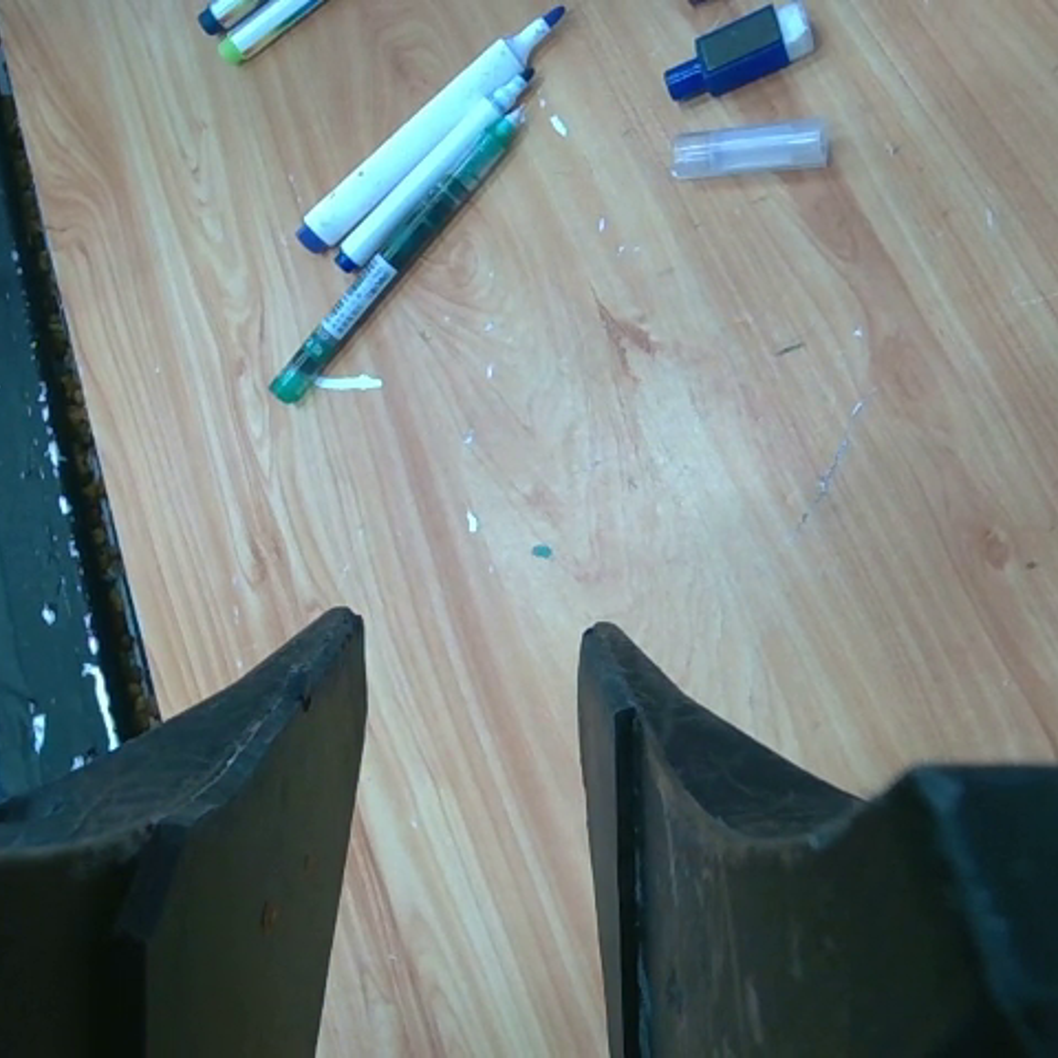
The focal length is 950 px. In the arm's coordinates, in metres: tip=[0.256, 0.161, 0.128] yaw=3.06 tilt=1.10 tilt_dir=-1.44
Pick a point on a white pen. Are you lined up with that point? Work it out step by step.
White pen: at (499, 65)
Where the gripper would land if lowered vertically: (661, 659)
Gap right in the picture ≈ -0.041 m
Gap up in the picture ≈ 0.183 m
Picture right, in the arm's axes = (cos(yaw), sin(yaw)) = (cos(3.06), sin(3.06)) = (-0.997, 0.082)
Picture up, in the arm's axes = (-sin(yaw), cos(yaw)) = (-0.082, -0.997)
Move = gap right · picture right + gap up · picture up = -0.041 · (-0.997, 0.082) + 0.183 · (-0.082, -0.997) = (0.026, -0.186) m
New position = tip + move = (0.256, 0.161) + (0.026, -0.186) = (0.282, -0.025) m
Length of the move = √(0.026² + (-0.186)²) = 0.188 m
Lined up (within 0.02 m)? 0.188 ≥ 0.02, so no
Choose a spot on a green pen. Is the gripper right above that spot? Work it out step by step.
Green pen: at (415, 236)
Where the gripper would land if lowered vertically: (661, 659)
Gap right in the picture ≈ -0.073 m
Gap up in the picture ≈ 0.135 m
Picture right, in the arm's axes = (cos(yaw), sin(yaw)) = (cos(3.06), sin(3.06)) = (-0.997, 0.082)
Picture up, in the arm's axes = (-sin(yaw), cos(yaw)) = (-0.082, -0.997)
Move = gap right · picture right + gap up · picture up = -0.073 · (-0.997, 0.082) + 0.135 · (-0.082, -0.997) = (0.062, -0.141) m
New position = tip + move = (0.256, 0.161) + (0.062, -0.141) = (0.318, 0.020) m
Length of the move = √(0.062² + (-0.141)²) = 0.154 m
Lined up (within 0.02 m)? 0.154 ≥ 0.02, so no
